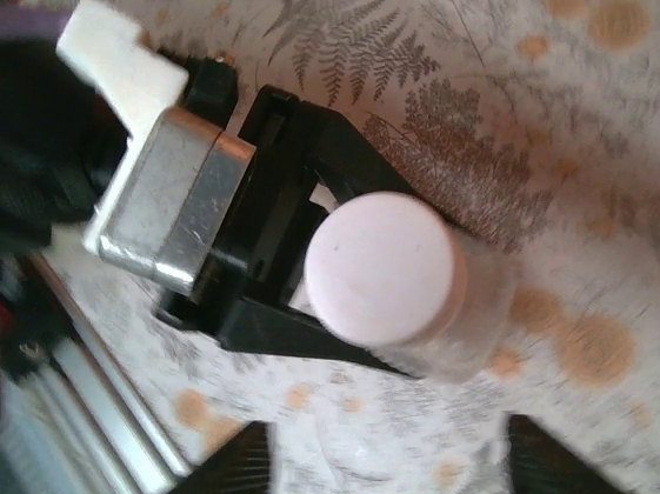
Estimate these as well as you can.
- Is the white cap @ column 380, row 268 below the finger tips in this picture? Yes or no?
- No.
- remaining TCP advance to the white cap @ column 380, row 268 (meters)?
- Looks like 0.03 m.
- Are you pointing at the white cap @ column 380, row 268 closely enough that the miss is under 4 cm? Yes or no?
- Yes
